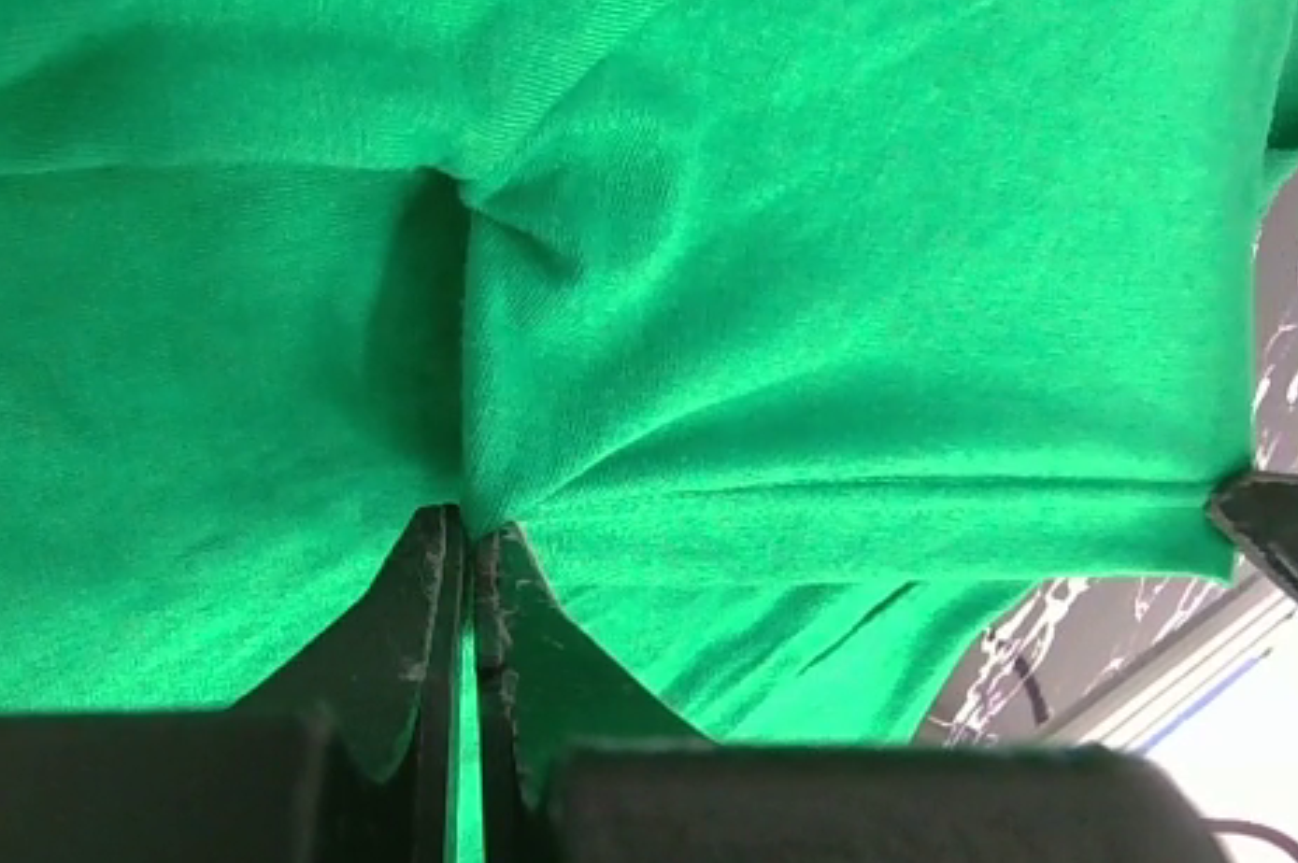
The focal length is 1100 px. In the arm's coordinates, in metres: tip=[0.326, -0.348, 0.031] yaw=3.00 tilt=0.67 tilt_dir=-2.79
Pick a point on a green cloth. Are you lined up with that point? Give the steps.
Green cloth: pixel (166, 149)
Where the gripper would land, going straight down: (411, 481)
Error right in the image ≈ -0.031 m
Error up in the image ≈ 0.058 m
Image right, in the arm's axes = (cos(yaw), sin(yaw)) = (cos(3.00), sin(3.00)) = (-0.990, 0.141)
Image up, in the arm's axes = (-sin(yaw), cos(yaw)) = (-0.141, -0.990)
Move = error right × image right + error up × image up = -0.031 × (-0.990, 0.141) + 0.058 × (-0.141, -0.990) = (0.023, -0.062) m
New position = tip + move = (0.326, -0.348) + (0.023, -0.062) = (0.349, -0.410) m
Length of the move = √(0.023² + (-0.062)²) = 0.066 m
Lined up (within 0.02 m)? 0.066 ≥ 0.02, so no
